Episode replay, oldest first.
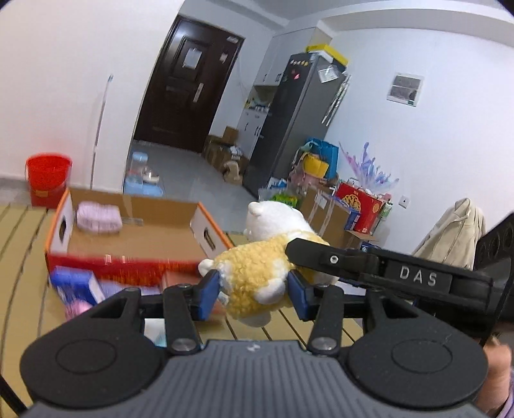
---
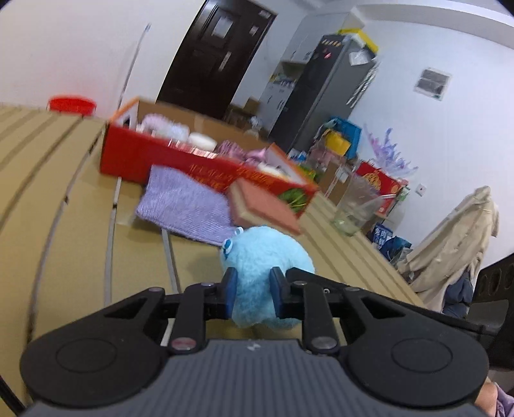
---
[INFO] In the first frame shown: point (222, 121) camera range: 3.73 m
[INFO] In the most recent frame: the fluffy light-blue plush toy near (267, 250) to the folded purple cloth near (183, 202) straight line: 0.12 m
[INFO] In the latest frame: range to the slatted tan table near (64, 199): 0.19 m
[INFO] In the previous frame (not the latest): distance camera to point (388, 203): 1.68 m
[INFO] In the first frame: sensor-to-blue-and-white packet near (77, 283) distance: 0.23 m
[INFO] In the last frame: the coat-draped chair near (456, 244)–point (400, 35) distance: 2.56 m
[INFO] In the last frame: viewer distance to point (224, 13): 2.63 m
